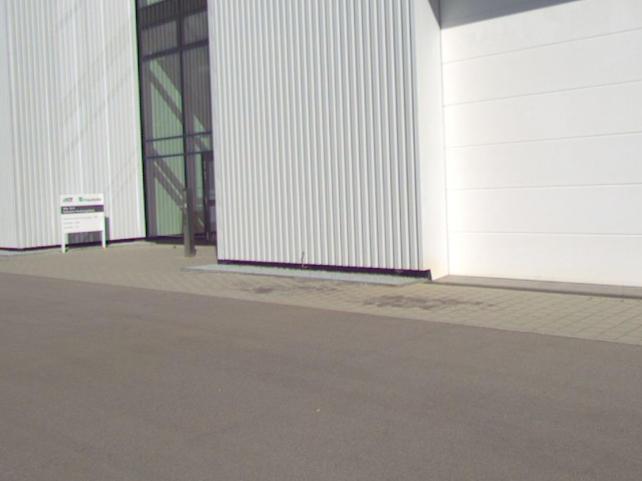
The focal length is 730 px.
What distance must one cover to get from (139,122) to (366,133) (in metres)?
12.9

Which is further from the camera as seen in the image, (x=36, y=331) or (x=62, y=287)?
(x=62, y=287)

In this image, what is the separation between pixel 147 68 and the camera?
22.0 metres

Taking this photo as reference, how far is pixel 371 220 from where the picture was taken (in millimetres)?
10845

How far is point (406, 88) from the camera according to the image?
10.2 meters

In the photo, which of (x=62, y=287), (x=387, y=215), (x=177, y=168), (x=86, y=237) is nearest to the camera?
(x=387, y=215)

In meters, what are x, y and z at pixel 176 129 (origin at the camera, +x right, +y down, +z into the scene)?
(-4.56, -3.42, 22.92)

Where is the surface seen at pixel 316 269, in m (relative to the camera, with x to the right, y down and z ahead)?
(-0.06, 0.45, 11.86)

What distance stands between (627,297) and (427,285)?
8.84 ft

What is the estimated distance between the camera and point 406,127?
10289 mm

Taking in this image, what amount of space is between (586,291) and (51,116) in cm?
1572

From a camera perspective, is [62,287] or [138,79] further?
[138,79]

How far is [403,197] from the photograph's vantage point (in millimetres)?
10420

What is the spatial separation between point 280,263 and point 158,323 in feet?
12.9

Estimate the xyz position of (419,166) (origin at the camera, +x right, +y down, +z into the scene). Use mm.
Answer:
(1387, -1017, 10152)

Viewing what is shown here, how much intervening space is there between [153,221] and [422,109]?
13.7 metres

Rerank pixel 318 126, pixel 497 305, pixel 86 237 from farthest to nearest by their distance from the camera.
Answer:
1. pixel 86 237
2. pixel 318 126
3. pixel 497 305

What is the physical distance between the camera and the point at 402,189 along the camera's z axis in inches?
410

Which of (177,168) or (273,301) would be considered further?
(177,168)

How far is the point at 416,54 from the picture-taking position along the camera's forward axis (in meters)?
10.1

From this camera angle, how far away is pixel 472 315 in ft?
26.0

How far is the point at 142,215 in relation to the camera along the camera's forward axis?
22088mm

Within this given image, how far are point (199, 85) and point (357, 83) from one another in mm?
13551
